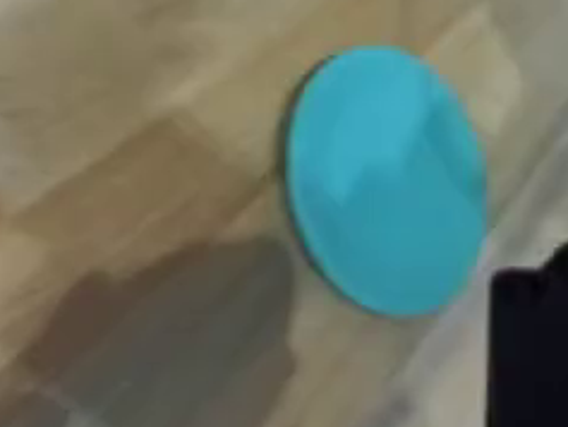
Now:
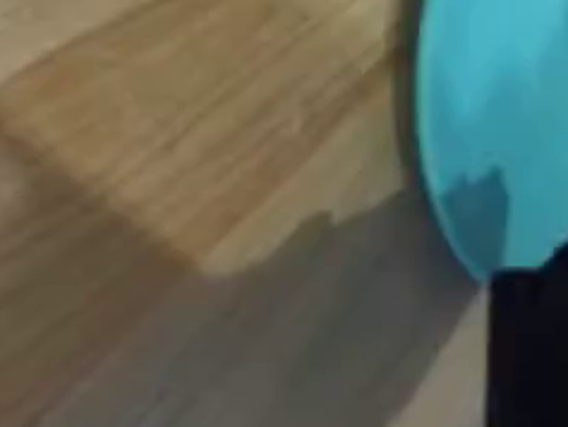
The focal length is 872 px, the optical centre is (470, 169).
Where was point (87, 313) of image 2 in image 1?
[87, 317]
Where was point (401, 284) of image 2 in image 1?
[305, 308]
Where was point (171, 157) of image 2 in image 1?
[129, 234]
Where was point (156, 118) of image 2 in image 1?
[118, 215]
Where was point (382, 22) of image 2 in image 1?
[265, 149]
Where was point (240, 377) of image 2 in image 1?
[188, 359]
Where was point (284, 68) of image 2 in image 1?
[197, 182]
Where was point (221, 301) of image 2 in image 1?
[170, 314]
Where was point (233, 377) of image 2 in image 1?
[183, 359]
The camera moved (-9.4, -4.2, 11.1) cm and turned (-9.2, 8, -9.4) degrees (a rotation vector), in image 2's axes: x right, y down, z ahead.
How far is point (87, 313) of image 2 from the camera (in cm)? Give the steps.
In image 1: (87, 317)
Lens distortion: small
Without the rotation = (87, 317) rotated by (9.2, -8, 9.4) degrees = (-73, 103)
Parallax in y = 103 − 313 = -210 px
Pixels from centre = 103 − 169 = -66 px
Depth = (focal length × move down − pixels from centre × move ahead) ÷ parallax = (872 × (-4.2) − (-66) × 11.1) ÷ (-210) = (-3662.4 − (-732.6)) ÷ (-210) = -2929.8 ÷ (-210) = 14.0 cm
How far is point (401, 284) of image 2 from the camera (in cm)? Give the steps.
In image 1: (305, 308)
Lens distortion: small
Without the rotation = (305, 308) rotated by (9.2, -8, 9.4) degrees = (167, 130)
Parallax in x = 167 − 401 = -234 px
Pixels from centre = 167 − 470 = -303 px
Depth = (focal length × move right − pixels from centre × move ahead) ÷ parallax = (872 × (-9.4) − (-303) × 11.1) ÷ (-234) = (-8196.8 − (-3363.3)) ÷ (-234) = -4833.5 ÷ (-234) = 20.7 cm
